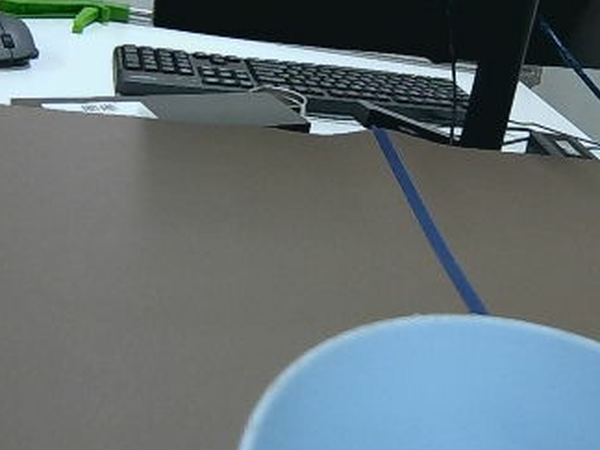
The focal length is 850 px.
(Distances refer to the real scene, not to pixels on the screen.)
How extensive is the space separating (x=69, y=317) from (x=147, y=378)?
5.2cm

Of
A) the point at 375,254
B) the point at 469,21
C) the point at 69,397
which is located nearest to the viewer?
the point at 69,397

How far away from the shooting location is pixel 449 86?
1107 mm

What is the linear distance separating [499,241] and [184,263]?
19.3cm

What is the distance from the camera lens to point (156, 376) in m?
0.352

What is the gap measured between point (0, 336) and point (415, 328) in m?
0.213

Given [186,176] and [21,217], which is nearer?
[21,217]

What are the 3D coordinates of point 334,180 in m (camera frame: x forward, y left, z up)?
(0.553, -0.022, 0.029)

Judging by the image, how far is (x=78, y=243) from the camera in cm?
43.6

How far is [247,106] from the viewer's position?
2.479ft

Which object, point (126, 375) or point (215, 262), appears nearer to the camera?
point (126, 375)

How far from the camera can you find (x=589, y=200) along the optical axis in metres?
0.589

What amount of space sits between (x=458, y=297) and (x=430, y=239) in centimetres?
6.2

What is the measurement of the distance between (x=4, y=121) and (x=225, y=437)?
12.27 inches

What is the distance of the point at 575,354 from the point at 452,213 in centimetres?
33.0

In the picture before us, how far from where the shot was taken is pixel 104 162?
1.724 ft

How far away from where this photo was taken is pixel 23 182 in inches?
19.10

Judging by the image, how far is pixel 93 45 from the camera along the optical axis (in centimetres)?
106.7

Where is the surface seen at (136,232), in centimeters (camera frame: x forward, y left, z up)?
(45.4, 8.4, -0.3)

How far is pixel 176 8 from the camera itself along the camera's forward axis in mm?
680

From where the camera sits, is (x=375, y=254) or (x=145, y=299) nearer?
(x=145, y=299)

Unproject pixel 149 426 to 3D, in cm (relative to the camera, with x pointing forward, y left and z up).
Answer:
(32.7, 5.4, -7.3)

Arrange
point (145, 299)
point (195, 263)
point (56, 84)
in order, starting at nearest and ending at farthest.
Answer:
1. point (145, 299)
2. point (195, 263)
3. point (56, 84)
